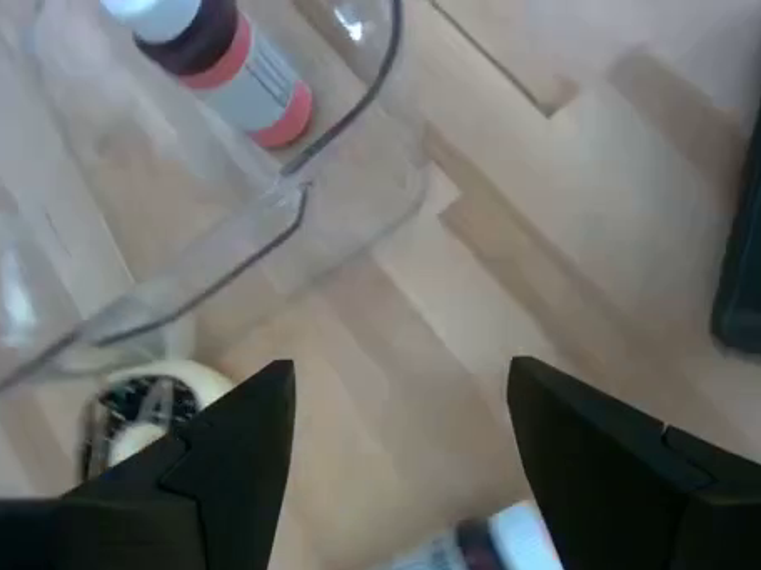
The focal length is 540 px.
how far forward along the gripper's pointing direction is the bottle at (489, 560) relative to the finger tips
1.5 inches ahead.

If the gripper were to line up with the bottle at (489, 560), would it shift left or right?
The answer is right.

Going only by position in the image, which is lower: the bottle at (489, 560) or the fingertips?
In the image, the bottle at (489, 560) appears lower than the fingertips.

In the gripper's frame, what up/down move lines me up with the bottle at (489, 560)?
You'd move 3.4 inches down.

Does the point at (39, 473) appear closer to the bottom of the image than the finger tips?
Yes.

